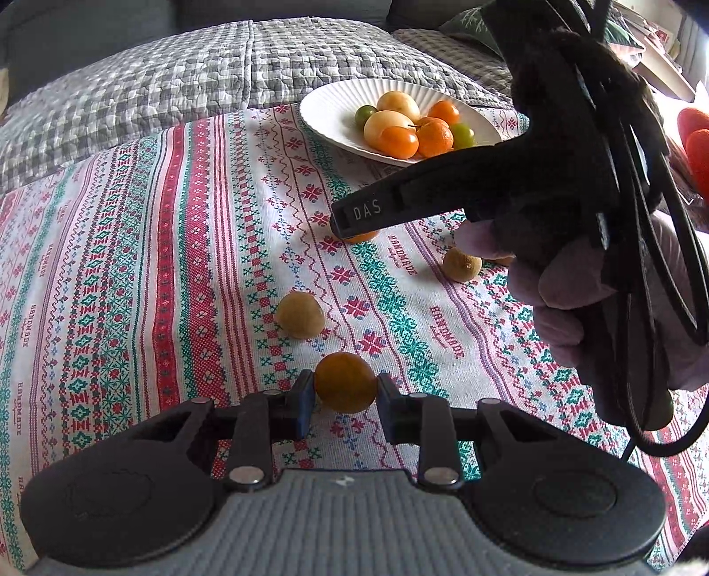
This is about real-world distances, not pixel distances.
How much is the distance from pixel <378, 420> to pixel <206, 162>? Answer: 277 millimetres
What's the 3D distance pixel <223, 150> to pixel <86, 146>? Answer: 206 millimetres
In this picture, how far from the camera is pixel <223, 150>? Answer: 291 millimetres
Between pixel <574, 359> and pixel <444, 309>, what's closest to the camera? Answer: pixel <574, 359>
depth of pixel <415, 121> Answer: 299 millimetres
